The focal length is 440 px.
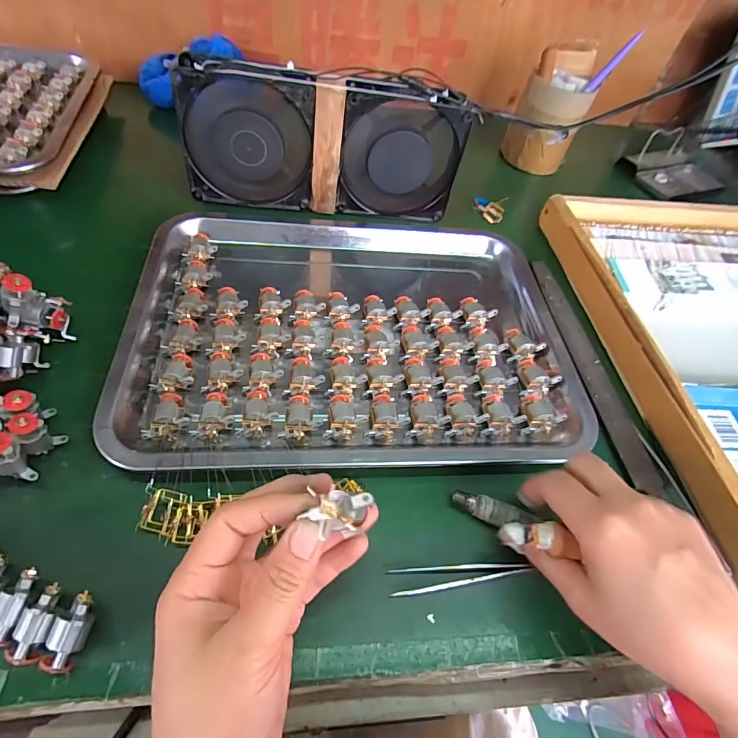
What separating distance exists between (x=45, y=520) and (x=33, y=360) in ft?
0.382

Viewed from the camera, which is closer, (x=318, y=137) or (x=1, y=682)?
(x=1, y=682)

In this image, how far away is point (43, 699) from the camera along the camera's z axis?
0.688 feet

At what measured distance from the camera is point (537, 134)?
21.99 inches

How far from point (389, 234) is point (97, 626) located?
0.414 metres

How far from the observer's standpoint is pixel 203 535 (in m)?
0.189

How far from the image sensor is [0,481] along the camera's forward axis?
26.4 cm

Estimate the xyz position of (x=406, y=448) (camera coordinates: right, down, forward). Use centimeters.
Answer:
(2.7, 5.8, 31.9)

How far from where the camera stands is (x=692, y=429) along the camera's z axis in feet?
1.027

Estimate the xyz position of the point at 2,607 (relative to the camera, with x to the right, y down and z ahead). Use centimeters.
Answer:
(-18.0, 11.7, 21.6)

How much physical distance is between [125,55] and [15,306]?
1.515ft

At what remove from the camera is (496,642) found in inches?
9.74

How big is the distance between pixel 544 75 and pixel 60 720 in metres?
0.720

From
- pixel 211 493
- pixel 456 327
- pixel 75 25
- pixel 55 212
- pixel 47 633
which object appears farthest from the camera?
pixel 75 25

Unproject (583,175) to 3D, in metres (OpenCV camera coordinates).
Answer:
(0.360, -0.325, 0.735)

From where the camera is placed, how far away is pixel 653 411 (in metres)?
0.346

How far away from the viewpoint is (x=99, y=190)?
522 mm

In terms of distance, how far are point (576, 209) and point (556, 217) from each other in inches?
1.17

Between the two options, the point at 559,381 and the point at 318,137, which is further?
the point at 318,137

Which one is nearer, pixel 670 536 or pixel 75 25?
pixel 670 536

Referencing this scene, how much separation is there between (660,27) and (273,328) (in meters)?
0.711

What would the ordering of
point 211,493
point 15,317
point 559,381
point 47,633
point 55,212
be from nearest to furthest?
1. point 47,633
2. point 211,493
3. point 15,317
4. point 559,381
5. point 55,212

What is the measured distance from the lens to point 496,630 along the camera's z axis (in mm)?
251
